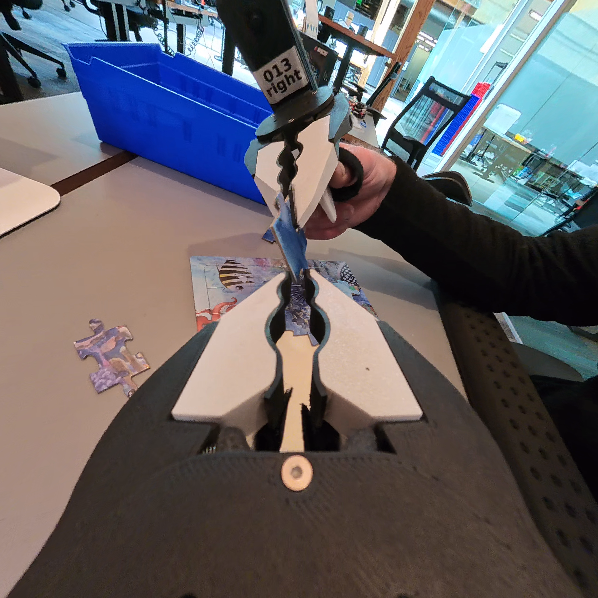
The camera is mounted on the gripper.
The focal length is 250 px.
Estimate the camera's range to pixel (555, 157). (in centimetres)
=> 311.5
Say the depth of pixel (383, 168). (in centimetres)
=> 25.4
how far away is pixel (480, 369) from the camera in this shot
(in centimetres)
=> 29.4
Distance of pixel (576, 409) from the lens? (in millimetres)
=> 294
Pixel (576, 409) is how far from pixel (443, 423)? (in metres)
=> 0.384
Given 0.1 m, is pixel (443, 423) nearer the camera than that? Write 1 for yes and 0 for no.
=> 1
